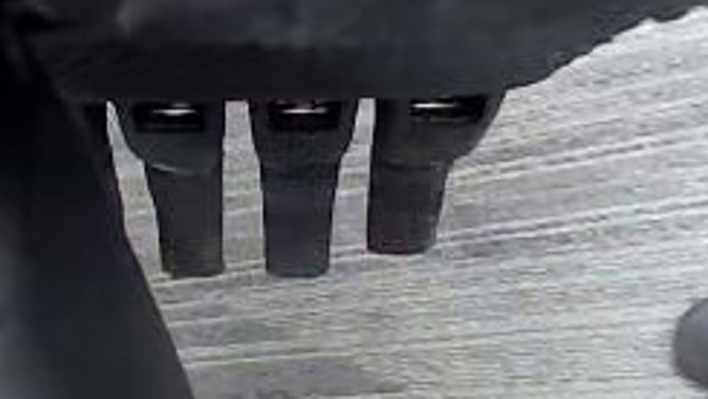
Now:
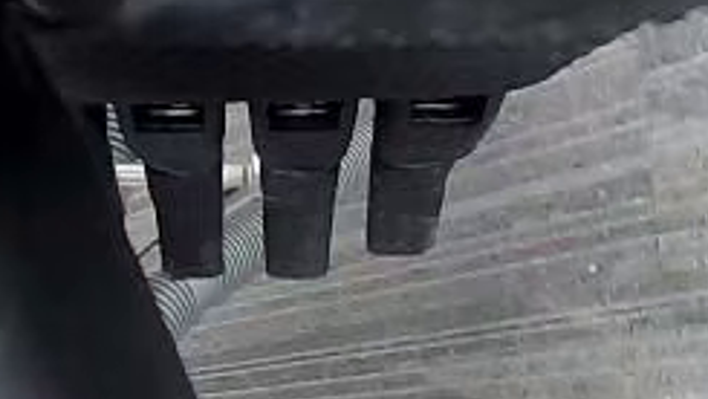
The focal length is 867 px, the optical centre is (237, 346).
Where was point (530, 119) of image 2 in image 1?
hidden
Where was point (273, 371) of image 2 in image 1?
hidden
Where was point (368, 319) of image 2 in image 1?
hidden
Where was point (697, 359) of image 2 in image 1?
[481, 289]
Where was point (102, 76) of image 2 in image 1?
on the gripper
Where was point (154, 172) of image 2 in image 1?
on the gripper
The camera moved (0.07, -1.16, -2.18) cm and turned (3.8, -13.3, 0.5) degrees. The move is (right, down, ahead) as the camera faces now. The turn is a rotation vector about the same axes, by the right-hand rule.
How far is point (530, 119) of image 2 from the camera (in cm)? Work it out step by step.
In image 1: hidden, so can't triangulate
Depth by eye ≈ 68.2 cm
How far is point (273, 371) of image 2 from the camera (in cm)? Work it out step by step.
In image 1: hidden, so can't triangulate
Depth by eye ≈ 85.3 cm
